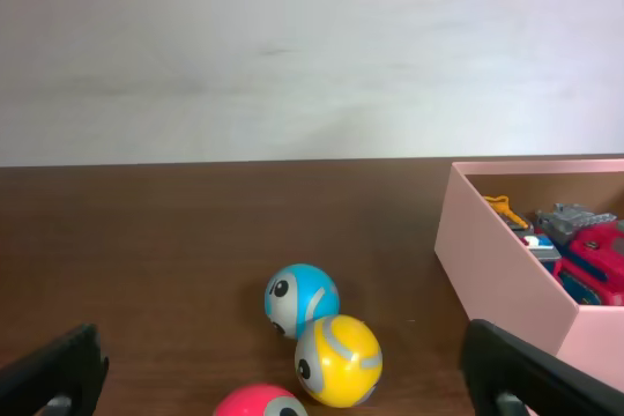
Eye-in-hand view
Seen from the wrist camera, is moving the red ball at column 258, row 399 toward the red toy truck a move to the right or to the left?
right
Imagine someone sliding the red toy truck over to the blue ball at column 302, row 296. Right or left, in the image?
left
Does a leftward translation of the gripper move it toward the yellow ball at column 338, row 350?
No
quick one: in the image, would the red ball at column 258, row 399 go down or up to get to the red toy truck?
up
